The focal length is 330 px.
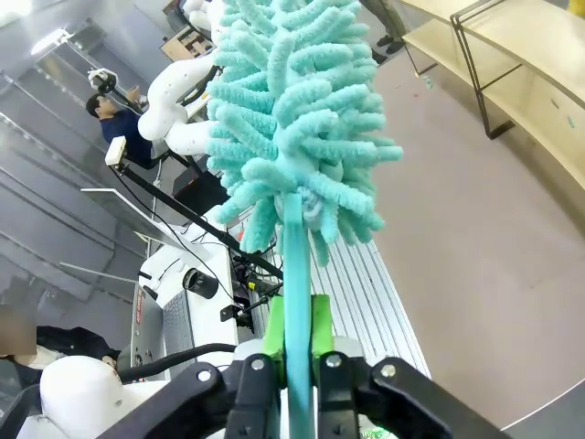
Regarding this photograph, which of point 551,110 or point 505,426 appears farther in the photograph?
point 551,110

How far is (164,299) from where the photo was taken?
1.274 meters

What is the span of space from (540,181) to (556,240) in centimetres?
15.2

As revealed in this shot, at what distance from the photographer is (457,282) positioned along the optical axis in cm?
62.8

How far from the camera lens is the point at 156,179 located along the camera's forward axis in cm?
415.9

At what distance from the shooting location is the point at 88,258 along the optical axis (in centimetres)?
328.1

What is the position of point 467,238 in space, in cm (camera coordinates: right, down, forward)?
(38.3, 2.4, 65.8)

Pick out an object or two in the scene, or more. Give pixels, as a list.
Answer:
- fluffy duster (292,119)

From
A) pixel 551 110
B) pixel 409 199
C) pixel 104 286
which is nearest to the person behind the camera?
pixel 551 110

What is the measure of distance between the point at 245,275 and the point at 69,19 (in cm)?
547.1

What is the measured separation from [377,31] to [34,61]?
4.601m

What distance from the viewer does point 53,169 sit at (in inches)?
127.89

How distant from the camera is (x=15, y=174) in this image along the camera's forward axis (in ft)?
8.888

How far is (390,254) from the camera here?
2.486ft

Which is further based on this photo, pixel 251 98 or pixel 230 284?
pixel 230 284

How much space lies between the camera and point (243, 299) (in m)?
1.087

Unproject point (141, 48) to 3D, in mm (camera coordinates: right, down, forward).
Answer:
(-3007, -3540, 5423)

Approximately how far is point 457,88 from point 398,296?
0.664 metres
